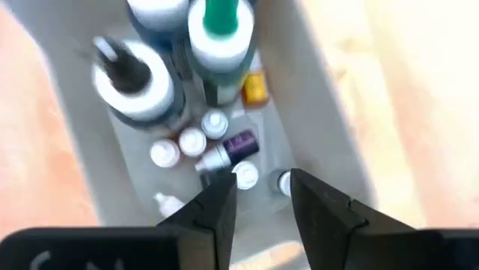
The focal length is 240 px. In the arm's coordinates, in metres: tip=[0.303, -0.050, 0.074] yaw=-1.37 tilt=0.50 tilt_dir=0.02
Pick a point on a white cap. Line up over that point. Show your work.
White cap: pixel (245, 169)
Going straight down, the gripper lands at: (247, 174)
Gap right in the image ≈ -0.001 m
Gap up in the image ≈ 0.003 m
Image right, in the arm's axes = (cos(yaw), sin(yaw)) = (cos(-1.37), sin(-1.37)) = (0.199, -0.980)
Image up, in the arm's axes = (-sin(yaw), cos(yaw)) = (0.980, 0.199)
Move = gap right × image right + gap up × image up = -0.001 × (0.199, -0.980) + 0.003 × (0.980, 0.199) = (0.003, 0.002) m
Goal = tip + move = (0.303, -0.050) + (0.003, 0.002) = (0.306, -0.048) m
Length of the move = √(0.003² + 0.002²) = 0.004 m
Lined up to begin with (within 0.02 m)? 0.004 < 0.02, so yes
